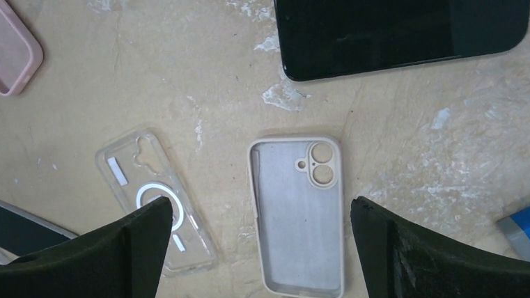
Operator: Should the jaws be shifted right to match up with the pink case at (3,52)?
Robot: no
Operator: What is the distance between the camera and the phone at (344,36) in cm? Reply in plain English.
Robot: I'd estimate 20.1 centimetres.
Operator: what depth is the pink case at (3,52) at
Answer in cm. Reply in plain English.
Robot: 29.2 centimetres.
Operator: Whether the phone at (344,36) is to the gripper's right.
Robot: yes
Operator: How long is a straight line from the fingertips to the white case at (297,203) in cm? Reply in plain English.
Robot: Distance is 10.9 centimetres.
